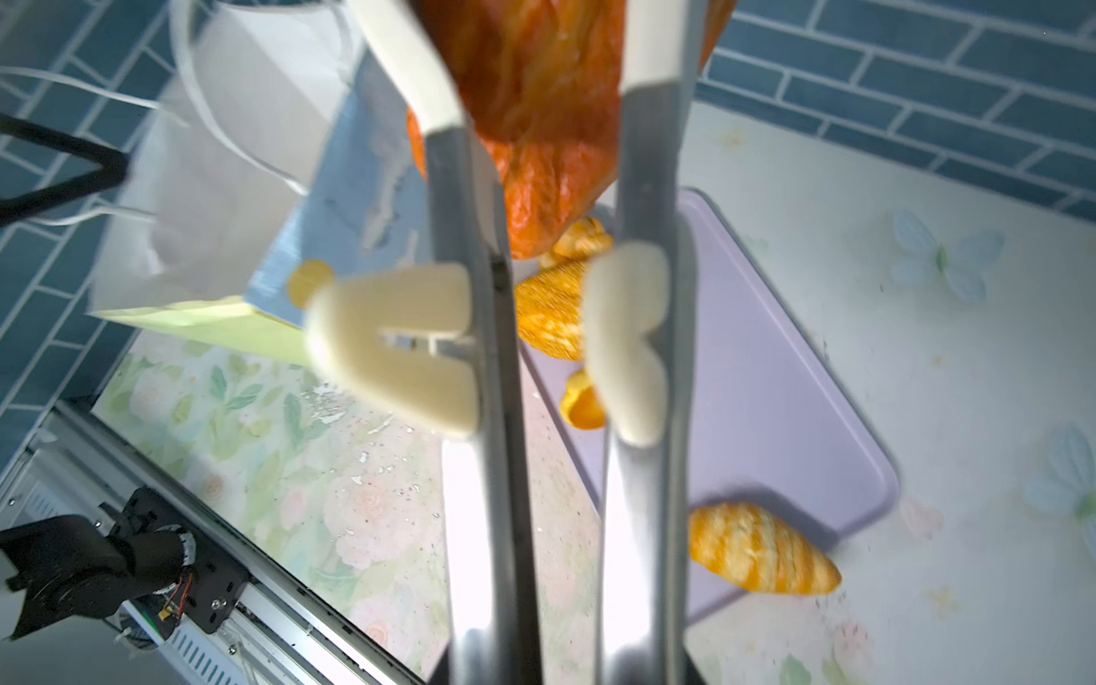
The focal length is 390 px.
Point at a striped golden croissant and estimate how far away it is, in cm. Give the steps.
Position in the image: (744, 543)
Edge pixels: (742, 587), (782, 520)
Size in the image = sqrt((782 - 742)^2 + (587 - 520)^2) = 78 px
Actual size: about 6.6 cm
Distance = focal length * actual size / size in the image = 390 * 6.6 / 78 = 33.0 cm
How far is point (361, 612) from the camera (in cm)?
42.9
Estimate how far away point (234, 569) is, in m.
0.45
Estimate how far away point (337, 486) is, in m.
0.46
